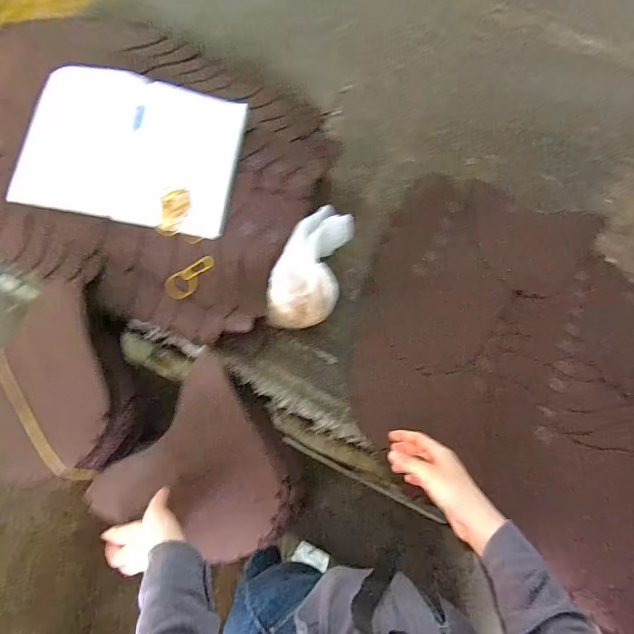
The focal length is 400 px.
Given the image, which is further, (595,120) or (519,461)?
(595,120)

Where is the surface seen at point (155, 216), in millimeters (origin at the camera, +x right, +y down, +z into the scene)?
(-268, -167, 671)

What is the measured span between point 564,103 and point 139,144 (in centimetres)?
83.2

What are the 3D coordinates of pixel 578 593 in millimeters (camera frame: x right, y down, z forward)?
(344, 364, 531)

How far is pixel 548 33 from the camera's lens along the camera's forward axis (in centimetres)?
91.1

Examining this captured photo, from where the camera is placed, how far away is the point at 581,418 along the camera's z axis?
602 millimetres

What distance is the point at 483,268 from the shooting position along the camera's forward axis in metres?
0.715

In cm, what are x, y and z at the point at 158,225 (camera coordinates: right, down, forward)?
(-26.4, -15.2, 67.1)

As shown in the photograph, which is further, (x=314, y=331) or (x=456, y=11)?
(x=456, y=11)

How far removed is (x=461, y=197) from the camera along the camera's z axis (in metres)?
0.782

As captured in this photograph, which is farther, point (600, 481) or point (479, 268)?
point (479, 268)

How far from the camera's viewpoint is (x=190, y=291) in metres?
0.660

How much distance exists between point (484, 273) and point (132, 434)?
636 millimetres

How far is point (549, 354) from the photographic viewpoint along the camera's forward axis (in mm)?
664

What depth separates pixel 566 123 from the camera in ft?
2.667

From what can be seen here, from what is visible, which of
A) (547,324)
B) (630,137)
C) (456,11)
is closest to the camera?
(547,324)

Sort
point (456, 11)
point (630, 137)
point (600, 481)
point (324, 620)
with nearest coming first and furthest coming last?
point (324, 620) → point (600, 481) → point (630, 137) → point (456, 11)

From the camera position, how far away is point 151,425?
0.632 metres

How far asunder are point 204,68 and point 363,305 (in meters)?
0.590

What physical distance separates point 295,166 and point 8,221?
489 millimetres

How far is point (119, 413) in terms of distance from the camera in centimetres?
58.9

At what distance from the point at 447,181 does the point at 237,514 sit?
0.702 m

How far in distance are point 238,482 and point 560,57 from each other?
1066 mm
